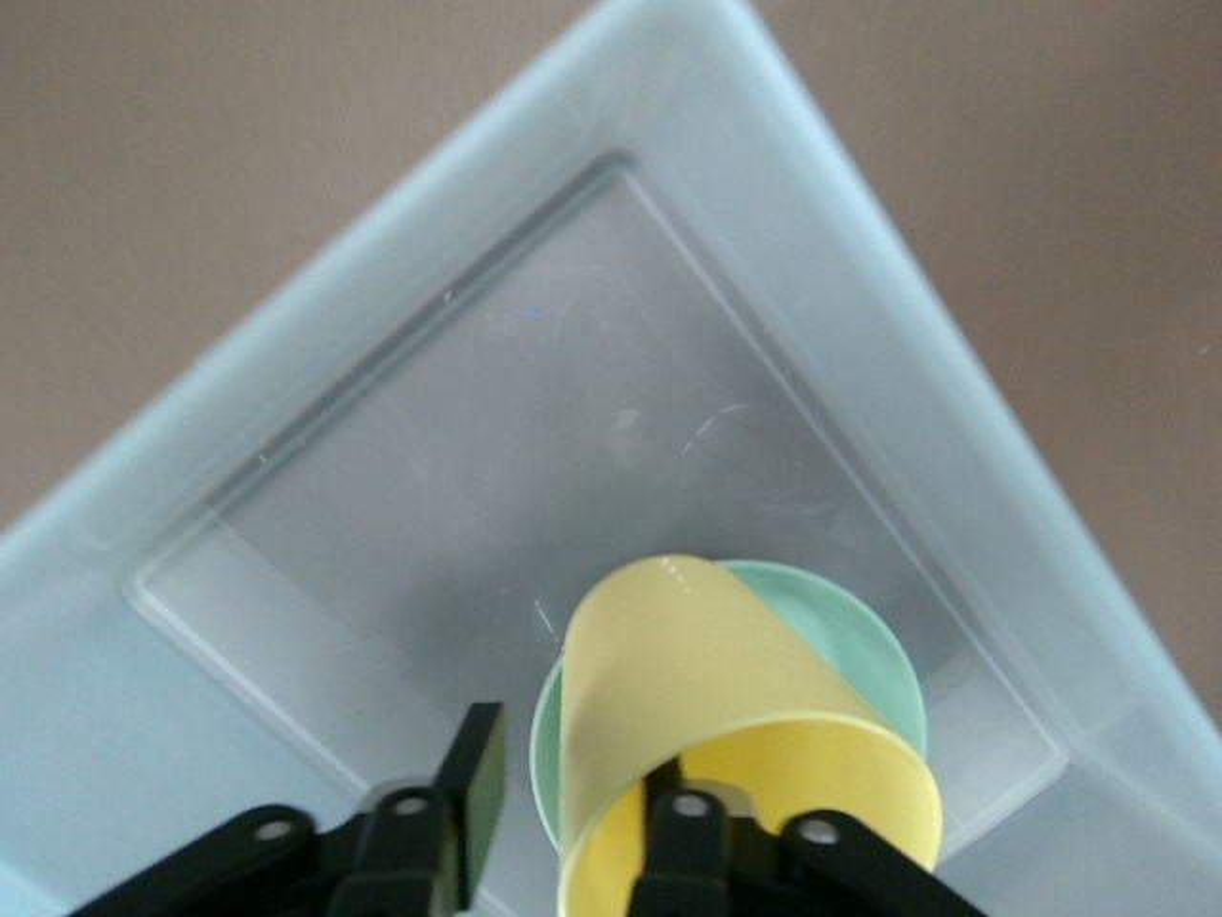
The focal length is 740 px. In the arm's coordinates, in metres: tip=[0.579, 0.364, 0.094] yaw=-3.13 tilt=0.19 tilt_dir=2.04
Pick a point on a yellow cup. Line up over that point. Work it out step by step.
Yellow cup: at (684, 669)
Spot straight below the gripper: (570, 746)
Offset right in the picture ≈ 0.025 m
Offset up in the picture ≈ 0.018 m
Picture right, in the arm's axes = (cos(yaw), sin(yaw)) = (cos(-3.13), sin(-3.13)) = (-1.000, -0.012)
Picture up, in the arm's axes = (-sin(yaw), cos(yaw)) = (0.012, -1.000)
Move = offset right × picture right + offset up × picture up = 0.025 × (-1.000, -0.012) + 0.018 × (0.012, -1.000) = (-0.025, -0.018) m
Target = tip + move = (0.579, 0.364) + (-0.025, -0.018) = (0.554, 0.346) m
Length of the move = √((-0.025)² + (-0.018)²) = 0.031 m
Lined up before moving (within 0.02 m)? 0.031 ≥ 0.02, so no
